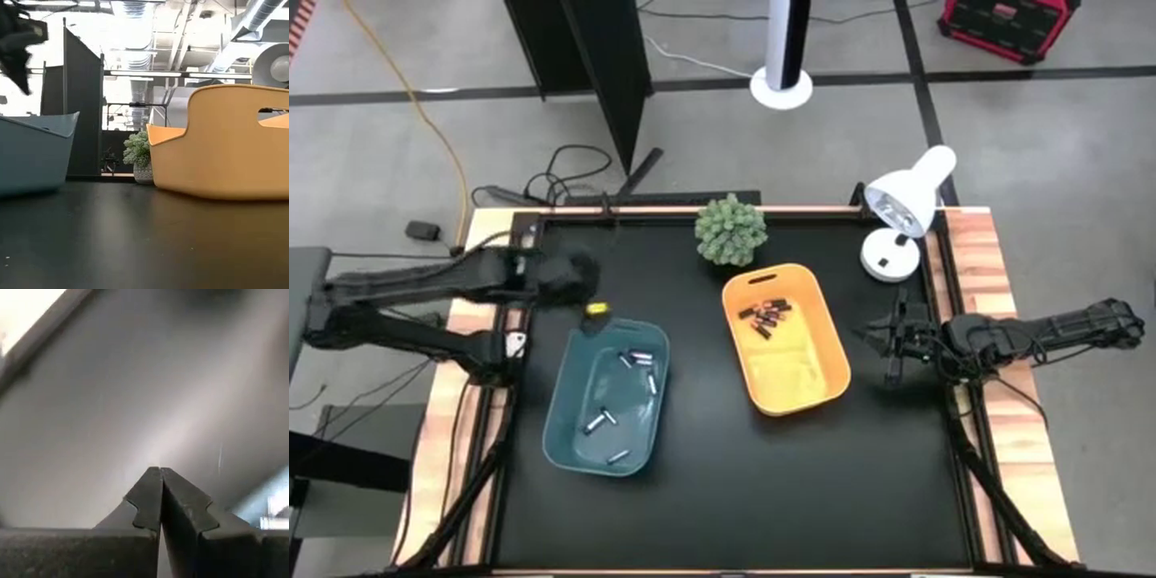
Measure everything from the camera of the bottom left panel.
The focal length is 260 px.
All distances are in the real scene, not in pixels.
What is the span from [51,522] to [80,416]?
138 mm

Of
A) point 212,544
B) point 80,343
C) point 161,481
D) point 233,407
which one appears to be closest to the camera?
point 212,544

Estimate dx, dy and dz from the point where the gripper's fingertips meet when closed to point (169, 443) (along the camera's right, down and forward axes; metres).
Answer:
(0.022, -0.009, 0.196)

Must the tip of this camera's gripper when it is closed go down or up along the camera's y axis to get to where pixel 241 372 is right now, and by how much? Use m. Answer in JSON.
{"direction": "up", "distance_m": 0.092}

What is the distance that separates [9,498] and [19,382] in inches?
6.26

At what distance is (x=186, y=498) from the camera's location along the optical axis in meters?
0.076

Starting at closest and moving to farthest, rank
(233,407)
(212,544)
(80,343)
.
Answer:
(212,544) < (233,407) < (80,343)

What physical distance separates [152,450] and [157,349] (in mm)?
132

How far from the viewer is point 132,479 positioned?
0.994 feet

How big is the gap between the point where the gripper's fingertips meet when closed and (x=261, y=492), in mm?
208

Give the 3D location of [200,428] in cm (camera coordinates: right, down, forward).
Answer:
(6.5, -0.6, 30.4)

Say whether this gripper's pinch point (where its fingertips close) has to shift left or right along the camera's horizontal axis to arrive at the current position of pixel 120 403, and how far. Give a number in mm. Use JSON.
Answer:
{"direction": "left", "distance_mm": 37}

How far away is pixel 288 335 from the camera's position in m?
0.307

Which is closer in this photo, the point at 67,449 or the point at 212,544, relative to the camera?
the point at 212,544

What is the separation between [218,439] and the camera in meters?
0.297

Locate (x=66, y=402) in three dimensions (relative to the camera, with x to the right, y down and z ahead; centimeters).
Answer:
(-10.6, -4.2, 34.9)

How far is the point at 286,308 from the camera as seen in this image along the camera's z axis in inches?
12.40

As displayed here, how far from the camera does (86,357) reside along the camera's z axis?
354 mm

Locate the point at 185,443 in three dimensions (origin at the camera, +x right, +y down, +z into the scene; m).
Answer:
(0.046, 0.012, 0.303)

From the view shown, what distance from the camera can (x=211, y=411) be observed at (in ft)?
1.004

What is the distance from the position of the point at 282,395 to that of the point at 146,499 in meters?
0.275

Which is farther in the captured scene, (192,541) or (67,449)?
(67,449)

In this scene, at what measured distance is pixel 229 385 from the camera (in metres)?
0.308

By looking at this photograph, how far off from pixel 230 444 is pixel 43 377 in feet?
0.863

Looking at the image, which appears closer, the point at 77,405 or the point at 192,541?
the point at 192,541

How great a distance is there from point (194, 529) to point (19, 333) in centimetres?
40.5

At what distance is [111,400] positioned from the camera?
0.337m
